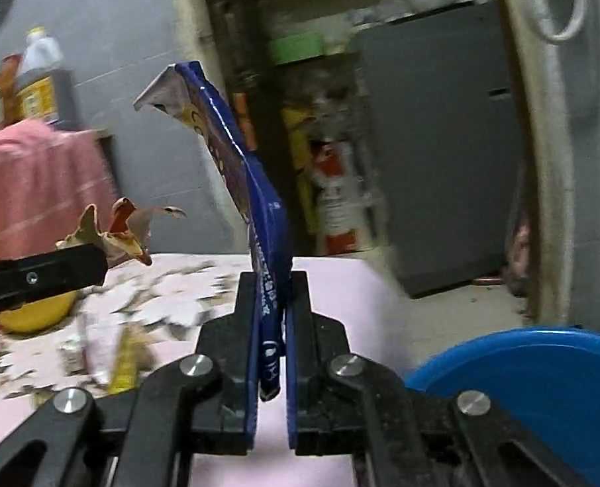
the point at <277, 452> depth from viewpoint (metres) = 0.220
the point at <6, 55> distance from lens (metres) = 0.750
the point at <451, 47> camera distance (metres) = 1.000
camera-to-point at <430, 326> distance (metres) = 1.124
the point at <442, 24> range from camera (metres) = 0.979
depth to the point at <401, 155> (metres) = 1.111
line length the point at <277, 452> to the point at <451, 47> (metres) = 1.120
